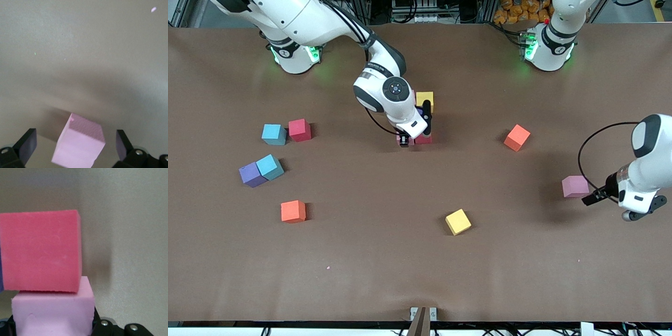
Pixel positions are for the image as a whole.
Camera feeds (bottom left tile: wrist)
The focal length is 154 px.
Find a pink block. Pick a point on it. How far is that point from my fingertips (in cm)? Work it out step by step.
Where the fingertips would meet: pixel (57, 307), depth ≈ 16.4 cm
Pink block: pixel (53, 314), depth ≈ 11.5 cm
Forward = object depth − fingertip depth = 11.5 − 16.4 = -4.9 cm
Right of the fingertips ≈ 0.0 cm
Down from the fingertips ≈ -1.2 cm
Straight-line distance = √(forward² + right² + down²) = √((-4.9)² + 0.0² + (-1.2)²) = 5.0 cm
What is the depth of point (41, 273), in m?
0.109
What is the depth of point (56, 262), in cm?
10.7
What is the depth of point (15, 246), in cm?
10.9
